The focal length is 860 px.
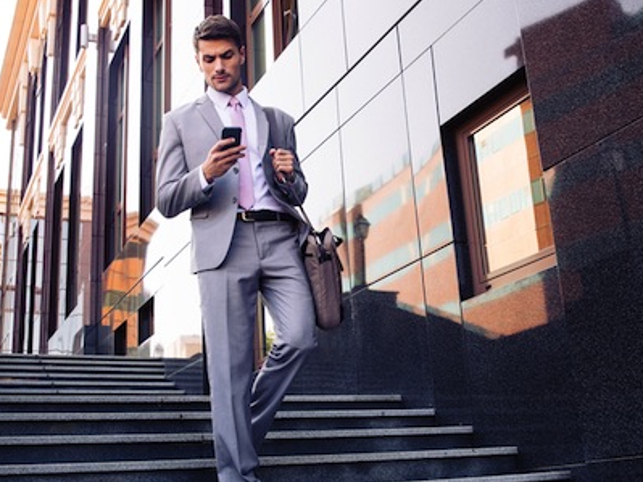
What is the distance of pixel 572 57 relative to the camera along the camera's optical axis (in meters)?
4.44

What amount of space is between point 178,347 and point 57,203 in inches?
499

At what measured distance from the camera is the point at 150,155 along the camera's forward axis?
15.0 meters

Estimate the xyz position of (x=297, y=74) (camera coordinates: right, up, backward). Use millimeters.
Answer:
(-251, 1724, -8925)

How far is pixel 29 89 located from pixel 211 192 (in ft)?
96.8

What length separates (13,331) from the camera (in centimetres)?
2731

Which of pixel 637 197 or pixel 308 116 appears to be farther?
pixel 308 116

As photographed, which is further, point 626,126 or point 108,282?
point 108,282

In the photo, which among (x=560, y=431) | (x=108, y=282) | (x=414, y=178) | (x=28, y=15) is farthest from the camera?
(x=28, y=15)

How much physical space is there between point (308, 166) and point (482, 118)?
273cm

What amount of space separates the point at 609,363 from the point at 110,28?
1627 centimetres

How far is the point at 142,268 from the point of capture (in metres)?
14.2

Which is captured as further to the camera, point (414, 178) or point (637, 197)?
point (414, 178)

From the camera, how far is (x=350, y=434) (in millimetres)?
4956

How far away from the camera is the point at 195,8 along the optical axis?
12351 mm

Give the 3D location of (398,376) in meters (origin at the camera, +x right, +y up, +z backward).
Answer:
(0.58, -1.02, -6.45)

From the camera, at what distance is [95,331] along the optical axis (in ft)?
56.3

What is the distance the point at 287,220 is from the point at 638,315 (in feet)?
5.48

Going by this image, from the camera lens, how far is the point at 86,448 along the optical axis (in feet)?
13.9

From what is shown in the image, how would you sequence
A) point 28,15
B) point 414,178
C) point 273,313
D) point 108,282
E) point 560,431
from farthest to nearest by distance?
point 28,15
point 108,282
point 414,178
point 560,431
point 273,313

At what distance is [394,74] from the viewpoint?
7.01 meters

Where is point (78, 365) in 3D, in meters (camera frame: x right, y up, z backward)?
(-2.45, -1.25, -8.67)

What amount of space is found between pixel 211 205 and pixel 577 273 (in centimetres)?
192
